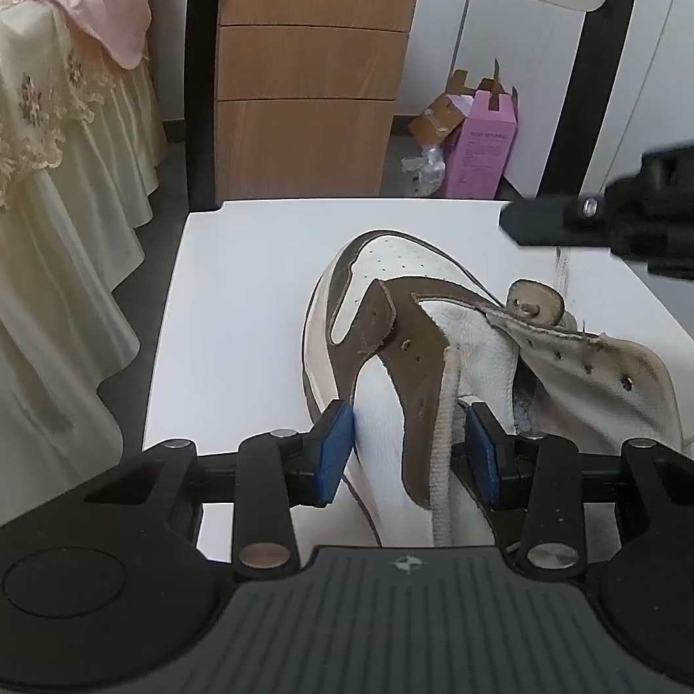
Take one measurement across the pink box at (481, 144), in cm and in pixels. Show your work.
Real span: about 15.0 cm
Edge pixels: (446, 141), (510, 148)
Span in pixels = sqrt((510 - 446)^2 + (148 - 141)^2) = 64 px
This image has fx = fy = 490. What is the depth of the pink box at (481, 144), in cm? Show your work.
Depth = focal length * real span / span in pixels = 490 * 15.0 / 64 = 114.8 cm
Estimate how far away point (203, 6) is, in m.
0.257
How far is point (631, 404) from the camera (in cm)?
13.4
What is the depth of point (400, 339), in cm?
15.8
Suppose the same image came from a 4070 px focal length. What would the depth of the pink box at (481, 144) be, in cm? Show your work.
Depth = focal length * real span / span in pixels = 4070 * 15.0 / 64 = 953.9 cm
